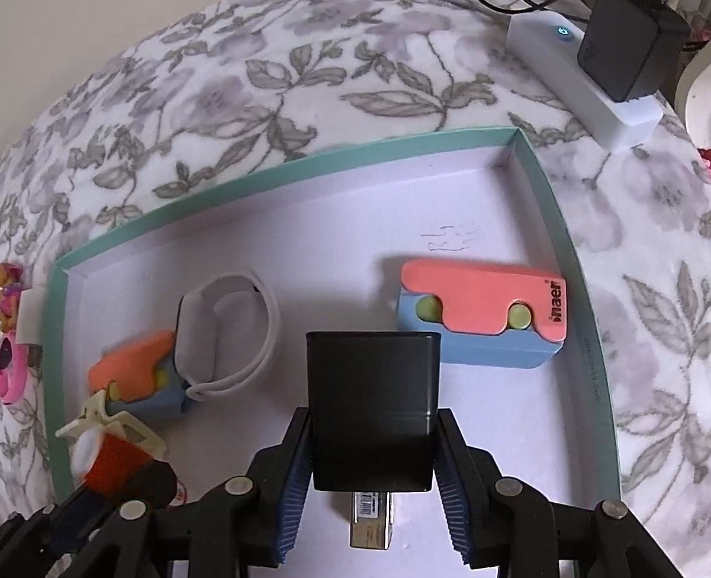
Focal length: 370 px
At which pixel can you see a black charger block, and how far away, in cm?
=> [371, 408], 10.4 centimeters
Estimate how far from the lens point [237, 259] is. [cm]
=> 18.8
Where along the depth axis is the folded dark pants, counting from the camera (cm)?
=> not in the image
At which pixel can you see a teal-rimmed tray, and how far away, in cm?
=> [581, 320], 12.9 centimeters
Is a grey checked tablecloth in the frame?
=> no
